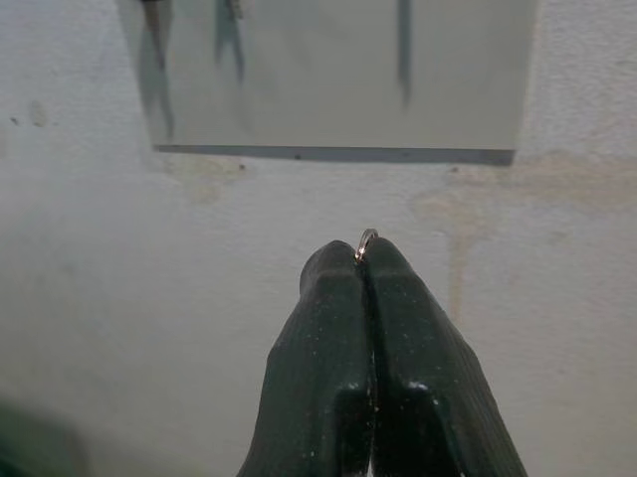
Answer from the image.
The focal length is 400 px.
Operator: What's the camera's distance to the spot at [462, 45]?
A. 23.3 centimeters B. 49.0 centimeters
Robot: A.
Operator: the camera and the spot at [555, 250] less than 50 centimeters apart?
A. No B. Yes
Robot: B.
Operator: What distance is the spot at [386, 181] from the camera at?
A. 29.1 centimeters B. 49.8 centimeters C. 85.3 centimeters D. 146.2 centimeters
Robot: A.
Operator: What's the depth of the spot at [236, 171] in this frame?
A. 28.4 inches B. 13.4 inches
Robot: B.
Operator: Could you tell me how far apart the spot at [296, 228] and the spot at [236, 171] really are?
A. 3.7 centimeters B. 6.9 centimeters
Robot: B.
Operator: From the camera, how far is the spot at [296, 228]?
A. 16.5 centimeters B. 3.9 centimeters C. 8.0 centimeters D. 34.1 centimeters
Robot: D.
